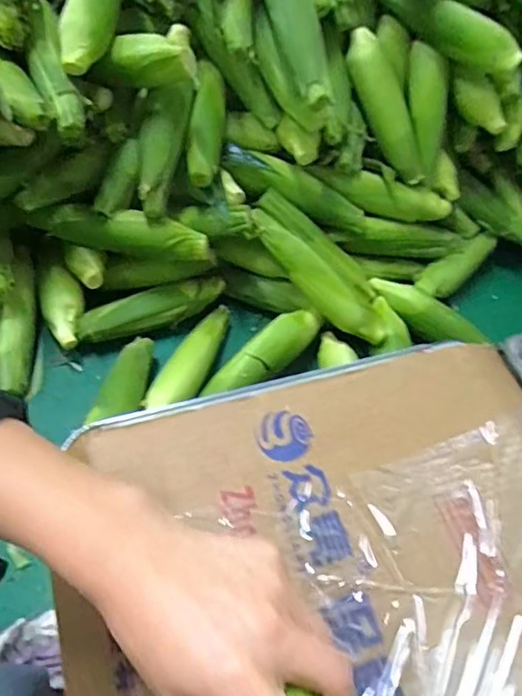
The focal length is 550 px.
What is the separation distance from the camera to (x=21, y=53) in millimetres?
661

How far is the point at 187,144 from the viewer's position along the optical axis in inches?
28.04

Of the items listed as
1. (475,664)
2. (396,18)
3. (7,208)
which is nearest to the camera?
(475,664)

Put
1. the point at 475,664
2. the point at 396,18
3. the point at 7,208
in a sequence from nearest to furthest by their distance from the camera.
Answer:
the point at 475,664
the point at 7,208
the point at 396,18

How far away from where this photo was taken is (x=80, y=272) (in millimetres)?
743

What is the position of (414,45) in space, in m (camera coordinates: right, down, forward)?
(0.220, -0.433, 0.788)

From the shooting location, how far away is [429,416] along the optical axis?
42.9 centimetres

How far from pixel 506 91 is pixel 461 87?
0.206ft

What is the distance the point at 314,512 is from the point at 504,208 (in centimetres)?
69.0

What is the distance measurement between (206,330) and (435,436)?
40.0cm

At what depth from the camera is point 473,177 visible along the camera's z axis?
901 mm

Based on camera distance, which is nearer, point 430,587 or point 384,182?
point 430,587

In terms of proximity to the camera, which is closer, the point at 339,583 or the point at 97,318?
the point at 339,583

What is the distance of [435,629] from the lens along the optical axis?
1.135ft

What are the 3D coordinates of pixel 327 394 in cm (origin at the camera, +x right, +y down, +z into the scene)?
(5.3, 3.7, 43.5)

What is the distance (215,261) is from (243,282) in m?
0.052

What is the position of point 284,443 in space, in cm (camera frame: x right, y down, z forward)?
(1.7, 7.1, 41.0)

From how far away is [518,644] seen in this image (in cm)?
34.6

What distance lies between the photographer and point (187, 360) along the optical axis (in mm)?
728

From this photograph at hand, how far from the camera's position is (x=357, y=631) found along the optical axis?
1.121 ft

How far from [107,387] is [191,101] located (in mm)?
375

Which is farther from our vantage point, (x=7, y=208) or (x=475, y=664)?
(x=7, y=208)

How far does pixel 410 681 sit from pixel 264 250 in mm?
553
